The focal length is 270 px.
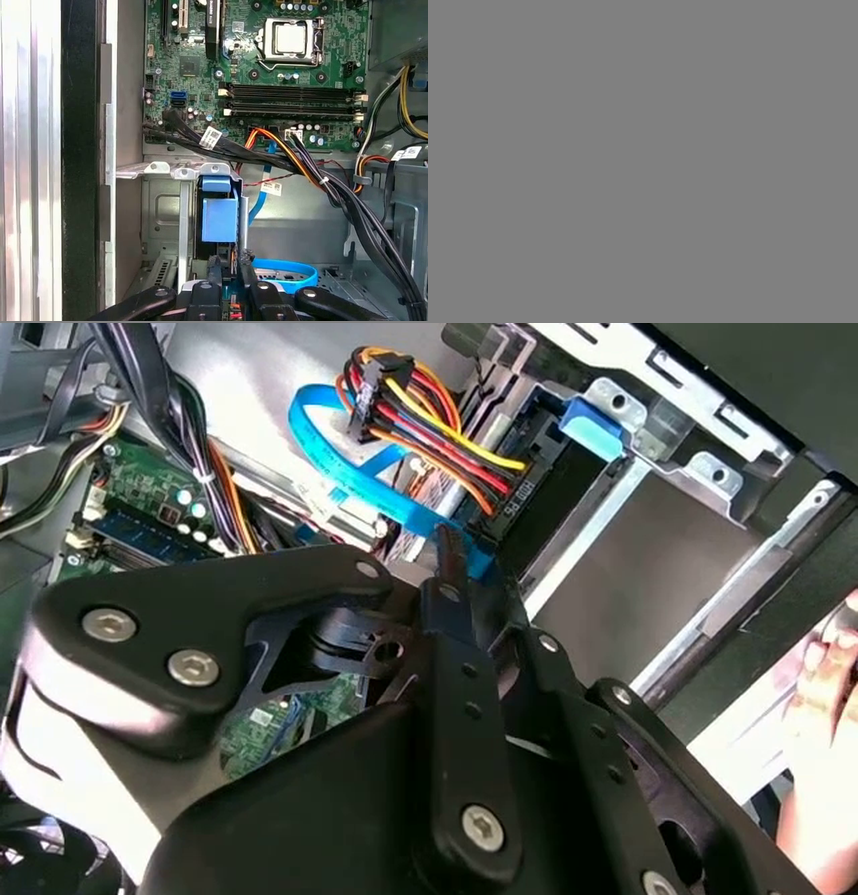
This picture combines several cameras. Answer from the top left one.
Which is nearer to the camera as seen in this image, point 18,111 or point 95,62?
point 95,62

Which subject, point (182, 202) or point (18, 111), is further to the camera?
point (18, 111)

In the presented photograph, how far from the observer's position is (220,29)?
0.23m

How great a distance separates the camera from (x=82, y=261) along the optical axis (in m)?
0.14

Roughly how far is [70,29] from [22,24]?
24.2 cm

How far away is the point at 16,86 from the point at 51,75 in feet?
0.14

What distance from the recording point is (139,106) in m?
0.28

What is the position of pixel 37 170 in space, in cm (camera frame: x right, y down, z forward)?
(-20.9, 0.7, 31.3)

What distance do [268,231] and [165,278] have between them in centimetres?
13.3

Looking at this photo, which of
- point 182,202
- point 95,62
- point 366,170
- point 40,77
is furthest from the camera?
point 40,77

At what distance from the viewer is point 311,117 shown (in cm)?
28.6

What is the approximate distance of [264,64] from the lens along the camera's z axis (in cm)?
28.9

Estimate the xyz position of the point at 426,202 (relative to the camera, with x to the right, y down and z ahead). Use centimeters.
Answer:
(16.8, 3.0, 20.7)

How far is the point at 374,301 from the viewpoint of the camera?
263 millimetres

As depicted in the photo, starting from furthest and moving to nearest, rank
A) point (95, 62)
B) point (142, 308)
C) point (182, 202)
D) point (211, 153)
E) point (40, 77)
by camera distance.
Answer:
point (40, 77) → point (211, 153) → point (182, 202) → point (95, 62) → point (142, 308)

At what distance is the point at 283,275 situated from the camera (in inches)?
11.45

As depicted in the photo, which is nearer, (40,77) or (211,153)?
(211,153)

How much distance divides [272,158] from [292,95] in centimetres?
8.7

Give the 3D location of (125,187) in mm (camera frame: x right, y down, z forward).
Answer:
(-82, 23, 248)

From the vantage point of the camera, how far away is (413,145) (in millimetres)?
232

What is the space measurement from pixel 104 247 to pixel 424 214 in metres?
0.24

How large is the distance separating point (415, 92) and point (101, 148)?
0.34 m

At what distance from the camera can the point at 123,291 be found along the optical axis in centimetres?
23.1
